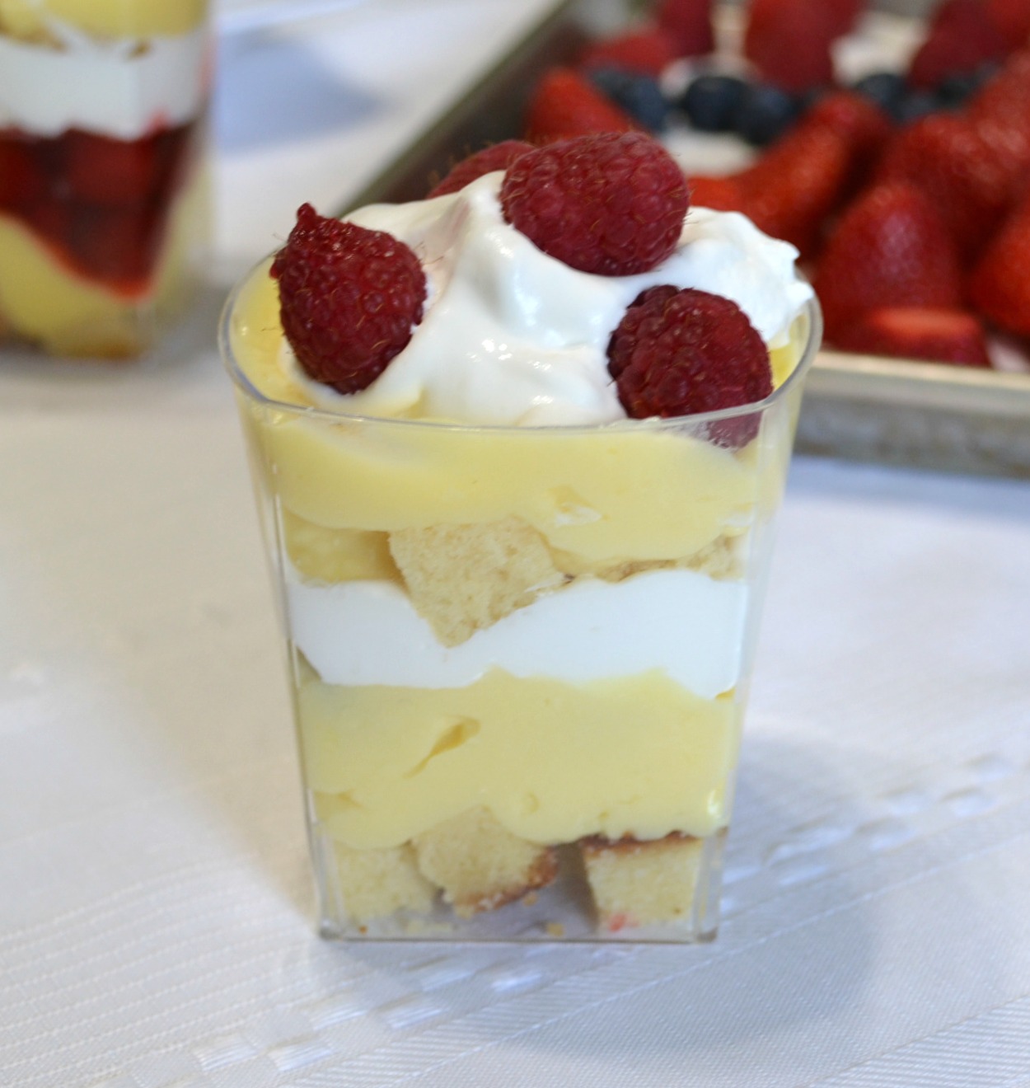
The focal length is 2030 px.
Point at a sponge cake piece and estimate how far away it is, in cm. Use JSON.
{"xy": [472, 574], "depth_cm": 20.4}
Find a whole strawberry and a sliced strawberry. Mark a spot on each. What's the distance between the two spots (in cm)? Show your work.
Whole strawberry: pixel (804, 171), depth ~ 37.0 cm
Sliced strawberry: pixel (918, 335), depth ~ 31.6 cm
Offset in the image plane ~ 3.7 cm
Depth offset = 37.0 - 31.6 = 5.4 cm
Distance = sqrt(offset in the image plane**2 + depth offset**2) = sqrt(3.7**2 + 5.4**2) = 6.5 cm
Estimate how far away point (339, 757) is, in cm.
21.8
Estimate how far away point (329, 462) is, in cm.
19.9
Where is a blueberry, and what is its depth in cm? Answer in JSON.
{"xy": [633, 96], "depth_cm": 40.5}
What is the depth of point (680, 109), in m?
0.426
